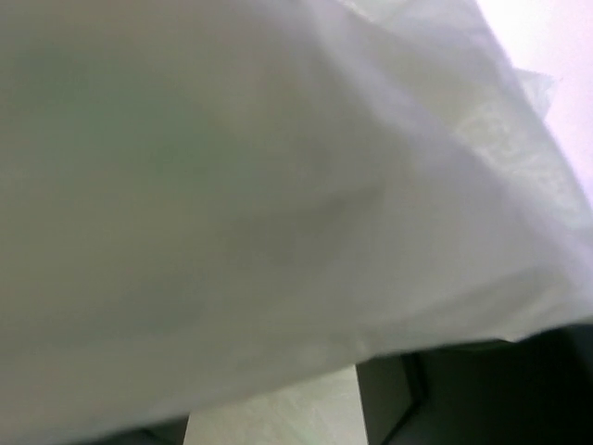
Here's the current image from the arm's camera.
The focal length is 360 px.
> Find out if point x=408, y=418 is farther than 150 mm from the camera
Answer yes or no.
no
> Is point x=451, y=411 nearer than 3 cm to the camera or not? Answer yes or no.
no
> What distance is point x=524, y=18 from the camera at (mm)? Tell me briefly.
The depth of point x=524, y=18 is 260 mm.
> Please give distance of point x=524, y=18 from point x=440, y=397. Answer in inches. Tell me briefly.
A straight line from point x=524, y=18 to point x=440, y=397 would be 12.0 in long.
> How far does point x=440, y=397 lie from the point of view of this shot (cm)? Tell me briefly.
From the viewpoint of this photo, point x=440, y=397 is 6.2 cm away.
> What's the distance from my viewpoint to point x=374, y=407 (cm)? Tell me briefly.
From the lens, point x=374, y=407 is about 10.8 cm away.
